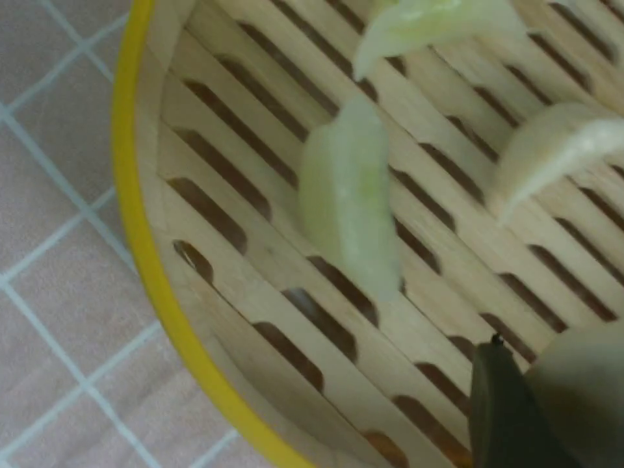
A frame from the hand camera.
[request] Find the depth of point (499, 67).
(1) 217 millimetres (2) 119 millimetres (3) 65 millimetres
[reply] 1
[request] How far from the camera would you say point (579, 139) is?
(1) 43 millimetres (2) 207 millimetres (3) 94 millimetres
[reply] 2
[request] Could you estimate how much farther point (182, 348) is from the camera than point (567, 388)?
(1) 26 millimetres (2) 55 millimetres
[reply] 2
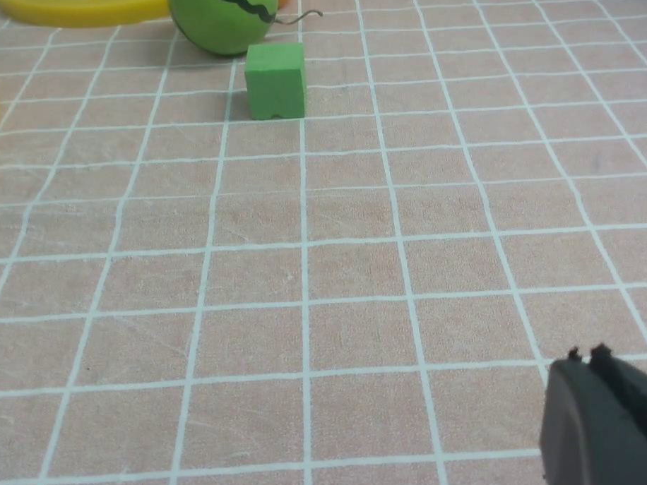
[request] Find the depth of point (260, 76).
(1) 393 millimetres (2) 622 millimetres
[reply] 1
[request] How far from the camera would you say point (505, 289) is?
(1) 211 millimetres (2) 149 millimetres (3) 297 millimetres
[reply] 3
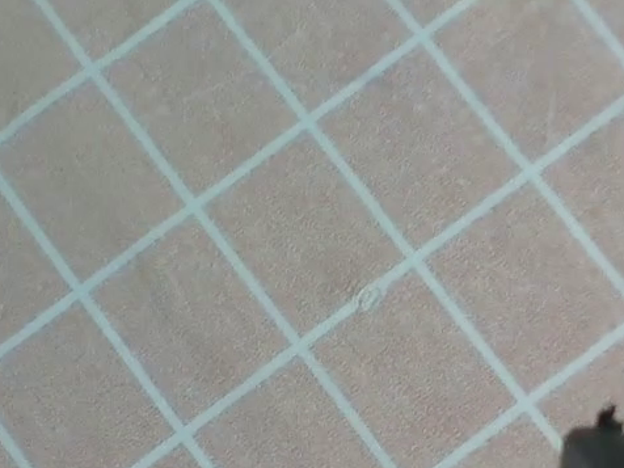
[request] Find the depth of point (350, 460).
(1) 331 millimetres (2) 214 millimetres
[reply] 1
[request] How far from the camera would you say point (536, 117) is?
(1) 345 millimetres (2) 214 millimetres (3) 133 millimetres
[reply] 1
